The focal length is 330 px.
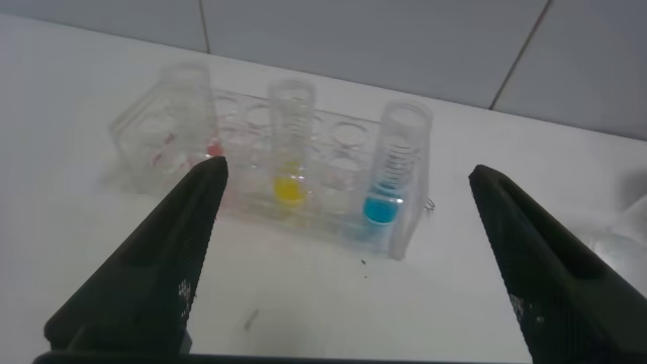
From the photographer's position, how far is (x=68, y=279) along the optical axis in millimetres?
236

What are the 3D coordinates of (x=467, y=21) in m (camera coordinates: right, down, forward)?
(0.163, -0.183, 0.363)

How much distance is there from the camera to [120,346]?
0.206 feet

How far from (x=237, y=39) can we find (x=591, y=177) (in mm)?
462

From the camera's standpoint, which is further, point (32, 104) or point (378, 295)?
point (32, 104)

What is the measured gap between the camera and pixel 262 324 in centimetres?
22.6

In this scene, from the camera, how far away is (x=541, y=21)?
1.135 ft

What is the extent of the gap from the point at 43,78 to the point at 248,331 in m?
0.413

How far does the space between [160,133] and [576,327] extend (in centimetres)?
36.8

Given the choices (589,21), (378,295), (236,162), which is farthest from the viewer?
(589,21)

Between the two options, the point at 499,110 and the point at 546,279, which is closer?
the point at 546,279

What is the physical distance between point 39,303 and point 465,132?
1.410 ft

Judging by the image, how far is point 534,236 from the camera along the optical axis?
0.284 feet

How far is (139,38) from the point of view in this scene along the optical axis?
0.480 m

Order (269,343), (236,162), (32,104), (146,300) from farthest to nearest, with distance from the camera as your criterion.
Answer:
(32,104) → (236,162) → (269,343) → (146,300)

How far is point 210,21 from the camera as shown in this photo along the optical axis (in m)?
0.435

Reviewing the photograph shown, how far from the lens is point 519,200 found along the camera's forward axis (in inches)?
3.86

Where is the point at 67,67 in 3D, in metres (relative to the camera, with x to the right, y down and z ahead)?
(-0.330, -0.154, 0.422)

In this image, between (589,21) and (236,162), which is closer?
(236,162)

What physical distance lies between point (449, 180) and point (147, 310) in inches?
12.53

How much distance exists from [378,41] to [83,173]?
0.350 meters

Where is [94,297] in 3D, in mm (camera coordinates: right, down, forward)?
(-47, 23, 67)

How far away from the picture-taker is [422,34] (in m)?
0.384
